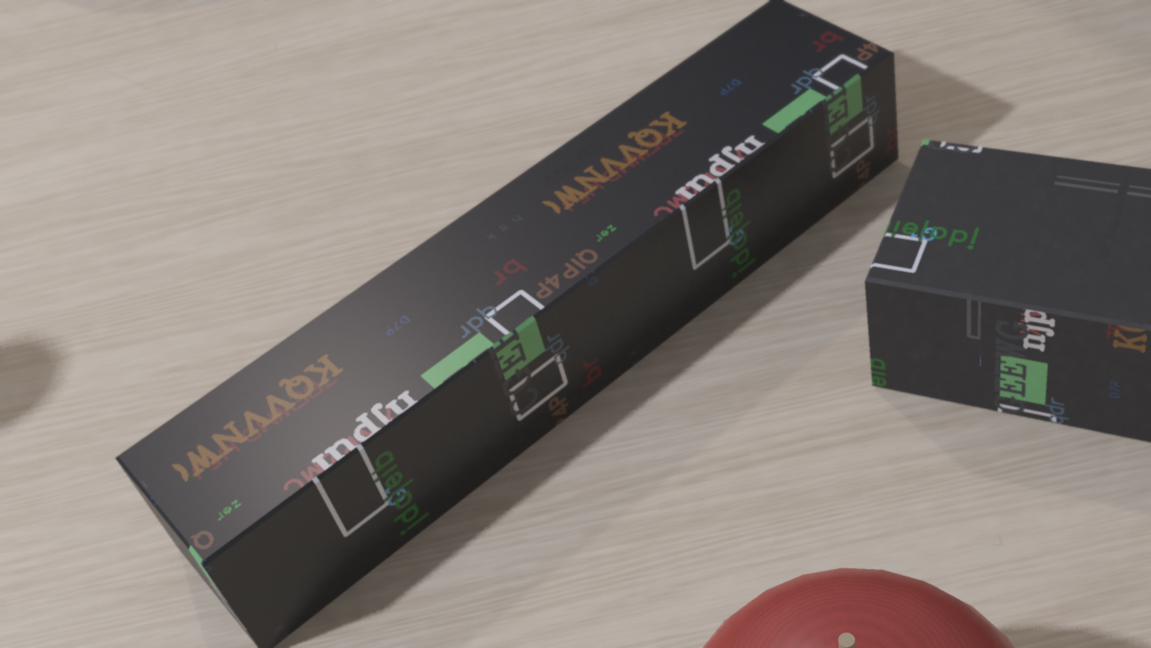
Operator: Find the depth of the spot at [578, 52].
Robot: The estimated depth of the spot at [578, 52] from the camera is 0.453 metres.
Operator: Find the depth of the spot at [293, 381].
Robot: The estimated depth of the spot at [293, 381] from the camera is 0.326 metres.
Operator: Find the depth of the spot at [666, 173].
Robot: The estimated depth of the spot at [666, 173] from the camera is 0.349 metres.
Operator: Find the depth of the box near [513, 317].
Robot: The estimated depth of the box near [513, 317] from the camera is 0.327 metres.
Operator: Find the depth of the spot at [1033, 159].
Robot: The estimated depth of the spot at [1033, 159] from the camera is 0.328 metres.
